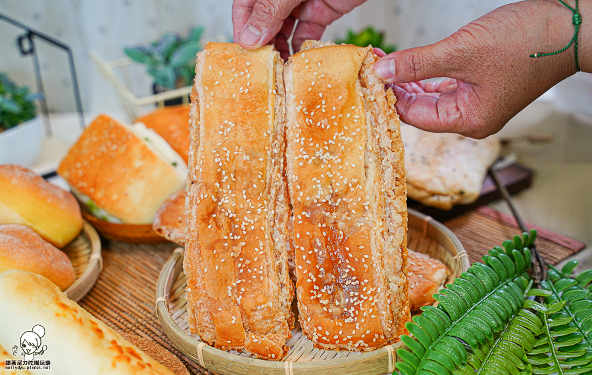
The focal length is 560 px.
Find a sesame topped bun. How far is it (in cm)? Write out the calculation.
Location: (122, 171)
Endpoints: (64, 158), (183, 186)
Apparent span = sqrt((183 - 64)^2 + (186 - 158)^2) = 122 px
True span: about 13.0 cm
Depth = focal length * true span / apparent span = 560 * 13.0 / 122 = 59.7 cm
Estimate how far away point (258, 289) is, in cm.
43.3
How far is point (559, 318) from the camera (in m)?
0.428
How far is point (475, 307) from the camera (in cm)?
42.5
